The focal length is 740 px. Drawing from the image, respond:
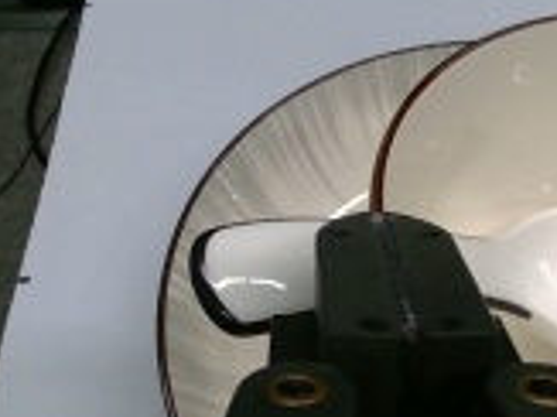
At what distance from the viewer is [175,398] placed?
15.6 centimetres

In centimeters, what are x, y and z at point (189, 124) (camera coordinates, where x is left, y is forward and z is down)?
(2.9, 25.2, -2.7)

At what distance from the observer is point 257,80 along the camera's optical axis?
0.265 meters

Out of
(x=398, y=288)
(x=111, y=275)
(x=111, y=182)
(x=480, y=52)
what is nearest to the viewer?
(x=398, y=288)

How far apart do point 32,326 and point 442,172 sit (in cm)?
11.9

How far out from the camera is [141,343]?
0.200 meters

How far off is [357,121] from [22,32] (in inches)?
47.85

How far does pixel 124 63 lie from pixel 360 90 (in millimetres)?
95

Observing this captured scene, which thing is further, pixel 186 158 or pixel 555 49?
pixel 186 158

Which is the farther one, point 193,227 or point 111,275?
point 111,275

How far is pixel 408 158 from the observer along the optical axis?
14.5 cm

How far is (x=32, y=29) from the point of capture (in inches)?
52.07

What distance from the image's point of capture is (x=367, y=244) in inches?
4.28

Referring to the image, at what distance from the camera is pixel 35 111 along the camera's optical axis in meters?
1.198

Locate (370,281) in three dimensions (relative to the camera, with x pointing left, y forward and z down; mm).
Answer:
(-12, 95, 10)

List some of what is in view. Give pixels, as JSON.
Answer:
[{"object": "matching plate", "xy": [264, 210]}]

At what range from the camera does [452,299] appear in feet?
0.293
